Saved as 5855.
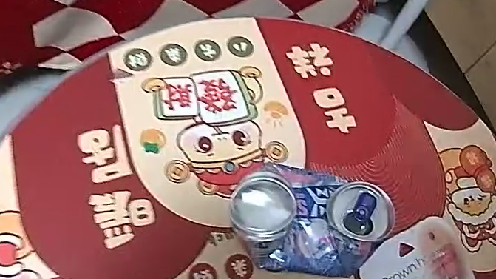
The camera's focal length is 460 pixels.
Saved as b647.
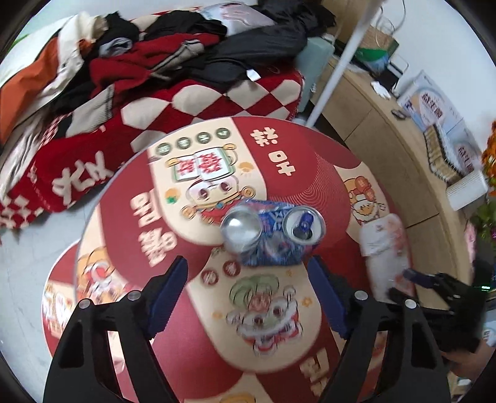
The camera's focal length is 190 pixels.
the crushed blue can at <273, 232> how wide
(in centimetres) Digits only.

8.5

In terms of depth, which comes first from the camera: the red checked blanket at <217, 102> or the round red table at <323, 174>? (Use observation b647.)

round red table

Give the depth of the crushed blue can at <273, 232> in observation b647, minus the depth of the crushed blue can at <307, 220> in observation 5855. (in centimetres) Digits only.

-11.2

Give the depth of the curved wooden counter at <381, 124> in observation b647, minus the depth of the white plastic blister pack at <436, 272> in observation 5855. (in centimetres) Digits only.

15.6

